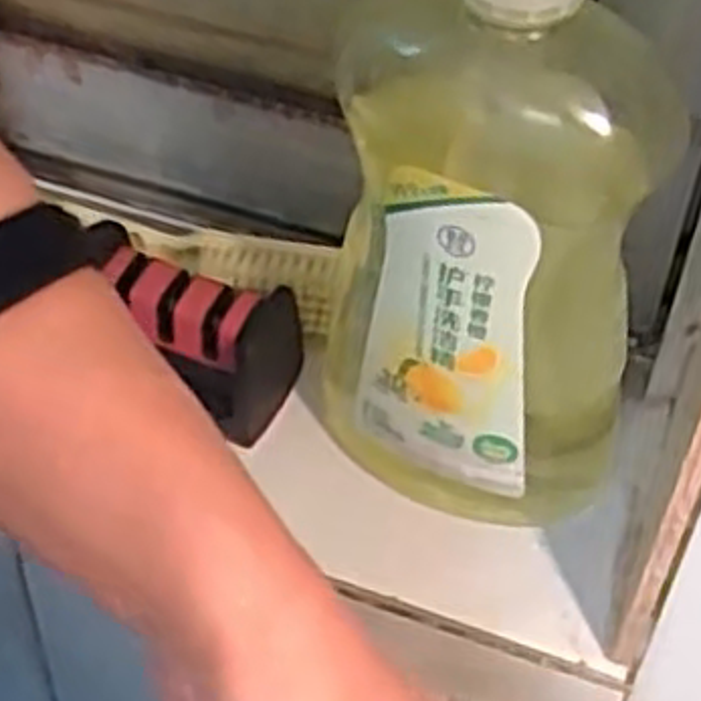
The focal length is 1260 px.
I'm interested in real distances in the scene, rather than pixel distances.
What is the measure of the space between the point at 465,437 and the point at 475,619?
0.069 m

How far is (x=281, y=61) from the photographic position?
0.519 meters

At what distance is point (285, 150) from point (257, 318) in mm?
94

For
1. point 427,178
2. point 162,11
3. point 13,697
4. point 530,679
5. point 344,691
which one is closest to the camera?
point 344,691

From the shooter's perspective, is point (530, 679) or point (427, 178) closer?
point (427, 178)

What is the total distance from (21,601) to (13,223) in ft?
1.009

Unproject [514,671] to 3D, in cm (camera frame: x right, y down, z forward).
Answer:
(6.0, 11.7, 46.9)

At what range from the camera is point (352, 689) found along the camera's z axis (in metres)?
0.326

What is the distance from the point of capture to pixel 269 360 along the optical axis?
19.33 inches

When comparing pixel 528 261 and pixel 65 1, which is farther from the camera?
pixel 65 1

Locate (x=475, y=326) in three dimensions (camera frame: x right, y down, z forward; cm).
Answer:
(4.0, -0.8, 40.0)

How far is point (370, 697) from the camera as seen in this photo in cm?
32.9

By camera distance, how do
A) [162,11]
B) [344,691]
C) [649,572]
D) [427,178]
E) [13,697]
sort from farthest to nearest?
[13,697], [162,11], [649,572], [427,178], [344,691]

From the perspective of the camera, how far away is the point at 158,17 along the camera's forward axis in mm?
521

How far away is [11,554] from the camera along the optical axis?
21.80 inches

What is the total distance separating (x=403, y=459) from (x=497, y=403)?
0.063 m

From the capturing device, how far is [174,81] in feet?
1.751

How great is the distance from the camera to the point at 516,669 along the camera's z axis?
0.468 meters

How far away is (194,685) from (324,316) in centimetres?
21.8

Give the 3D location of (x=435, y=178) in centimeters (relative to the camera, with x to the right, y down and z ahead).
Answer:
(2.5, -5.0, 36.2)

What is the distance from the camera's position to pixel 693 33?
1.403ft

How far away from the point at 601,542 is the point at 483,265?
15.5cm

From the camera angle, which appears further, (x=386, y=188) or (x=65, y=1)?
(x=65, y=1)
